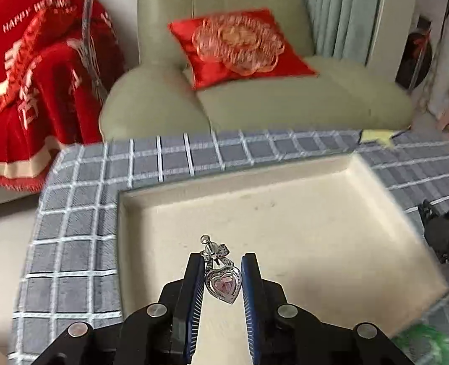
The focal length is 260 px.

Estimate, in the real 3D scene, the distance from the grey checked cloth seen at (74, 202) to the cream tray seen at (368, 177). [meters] 0.360
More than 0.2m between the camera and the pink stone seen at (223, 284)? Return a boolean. False
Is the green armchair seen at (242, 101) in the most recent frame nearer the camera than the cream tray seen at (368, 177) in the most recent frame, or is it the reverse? cream tray
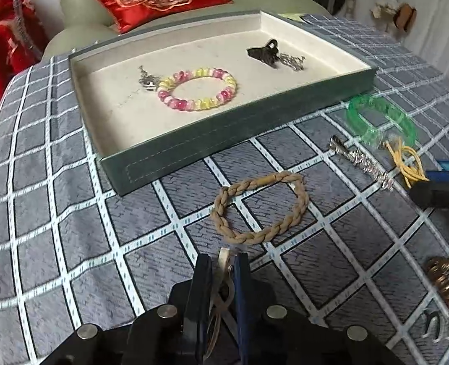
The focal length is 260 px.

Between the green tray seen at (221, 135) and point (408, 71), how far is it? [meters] 0.389
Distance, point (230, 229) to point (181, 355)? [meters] 0.084
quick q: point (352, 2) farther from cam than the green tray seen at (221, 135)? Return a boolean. True
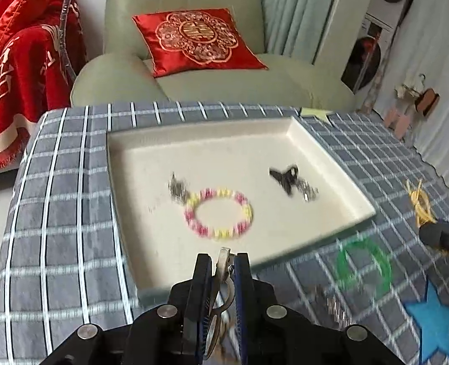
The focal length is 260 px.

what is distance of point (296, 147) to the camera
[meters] 0.402
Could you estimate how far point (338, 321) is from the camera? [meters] 0.206
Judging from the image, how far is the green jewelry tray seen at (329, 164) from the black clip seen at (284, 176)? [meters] 0.087
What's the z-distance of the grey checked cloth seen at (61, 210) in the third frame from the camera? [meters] 0.234
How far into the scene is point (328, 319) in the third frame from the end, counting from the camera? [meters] 0.187
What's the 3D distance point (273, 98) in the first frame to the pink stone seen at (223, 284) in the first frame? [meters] 0.624
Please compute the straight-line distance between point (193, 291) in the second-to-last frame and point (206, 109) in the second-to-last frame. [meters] 0.159
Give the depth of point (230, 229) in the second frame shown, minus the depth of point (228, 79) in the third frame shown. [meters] -0.638
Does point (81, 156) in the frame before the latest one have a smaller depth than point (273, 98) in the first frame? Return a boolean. True
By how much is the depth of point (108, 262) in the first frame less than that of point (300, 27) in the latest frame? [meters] 0.836
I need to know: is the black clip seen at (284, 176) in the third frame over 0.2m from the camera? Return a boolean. True
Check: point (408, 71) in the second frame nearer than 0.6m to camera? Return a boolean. True
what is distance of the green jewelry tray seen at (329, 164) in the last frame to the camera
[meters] 0.353
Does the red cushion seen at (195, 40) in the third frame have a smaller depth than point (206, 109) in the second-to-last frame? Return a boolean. False
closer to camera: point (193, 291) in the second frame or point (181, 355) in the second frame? point (181, 355) in the second frame
